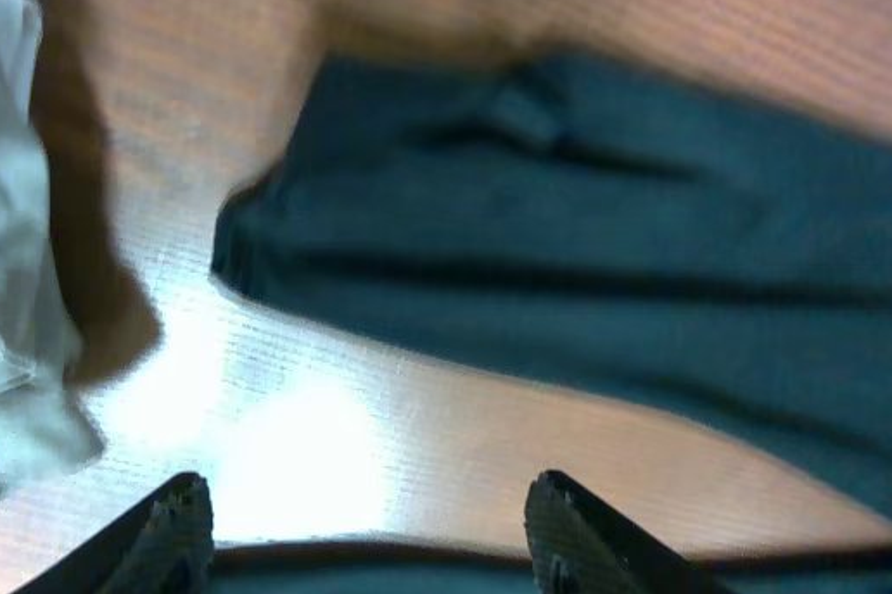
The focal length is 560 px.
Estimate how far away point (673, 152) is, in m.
0.213
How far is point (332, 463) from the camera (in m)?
0.240
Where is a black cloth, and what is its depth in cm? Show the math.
Pixel: (576, 223)
Endpoints: (565, 384), (671, 79)
Size in pixels = sqrt((671 - 565)^2 + (384 - 79)^2) = 323 px
True size ≈ 12.5 cm
Depth = focal length * true size / size in pixels = 560 * 12.5 / 323 = 21.7 cm
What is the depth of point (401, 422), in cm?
23.7
